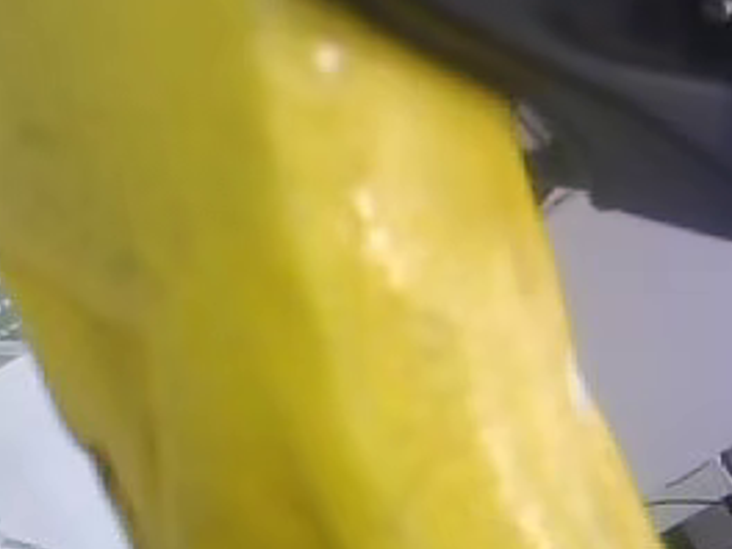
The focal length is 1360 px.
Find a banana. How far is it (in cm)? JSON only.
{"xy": [264, 228], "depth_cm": 8.8}
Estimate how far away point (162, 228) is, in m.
0.091
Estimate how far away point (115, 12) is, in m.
0.087
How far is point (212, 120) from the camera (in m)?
0.087
